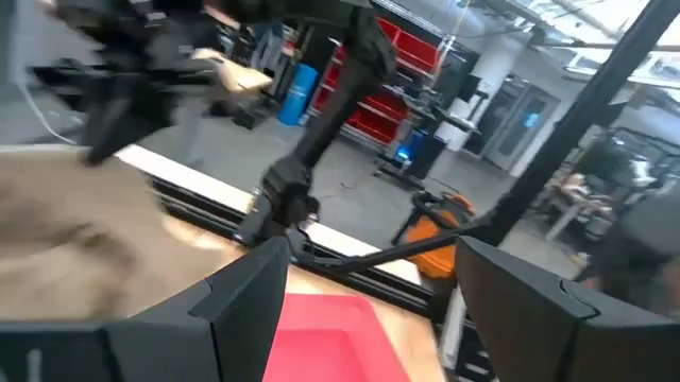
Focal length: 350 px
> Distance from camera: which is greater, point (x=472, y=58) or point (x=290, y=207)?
Point (x=472, y=58).
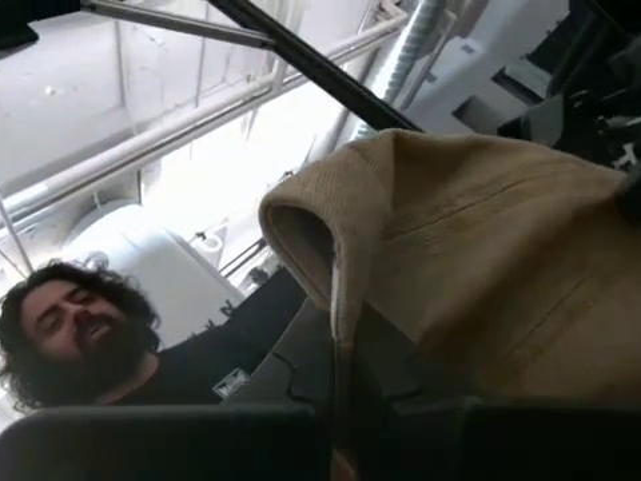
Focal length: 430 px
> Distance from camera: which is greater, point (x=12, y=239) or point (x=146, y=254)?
Point (x=146, y=254).
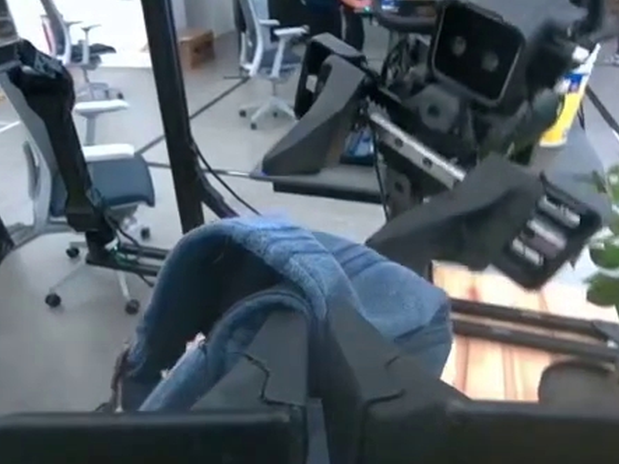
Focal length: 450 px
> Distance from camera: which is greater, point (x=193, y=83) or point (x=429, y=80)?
Point (x=193, y=83).
